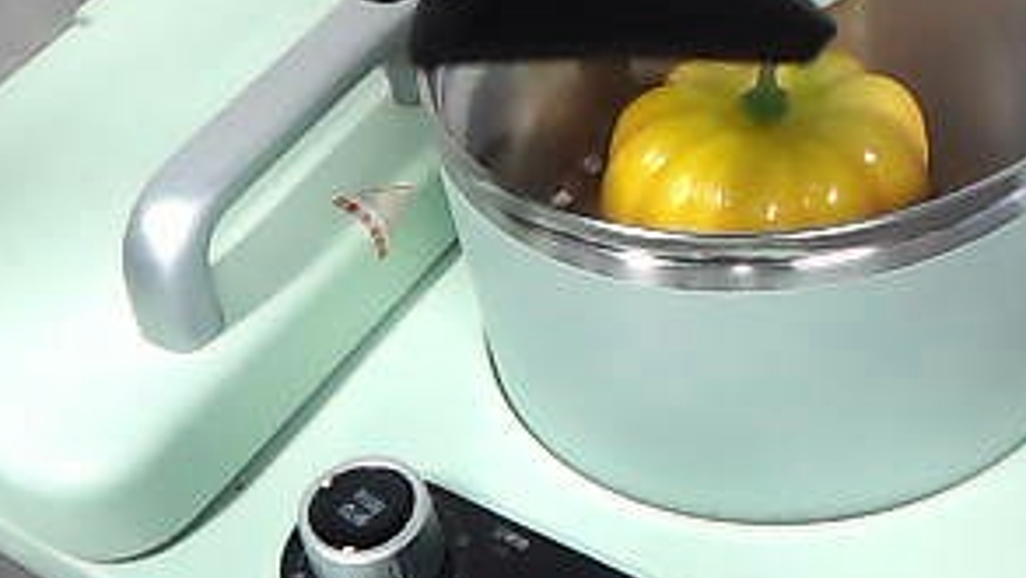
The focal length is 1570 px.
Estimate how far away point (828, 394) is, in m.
0.341
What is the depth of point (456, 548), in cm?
38.9
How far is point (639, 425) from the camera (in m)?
0.367
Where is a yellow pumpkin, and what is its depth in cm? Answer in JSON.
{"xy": [737, 148], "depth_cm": 39.1}
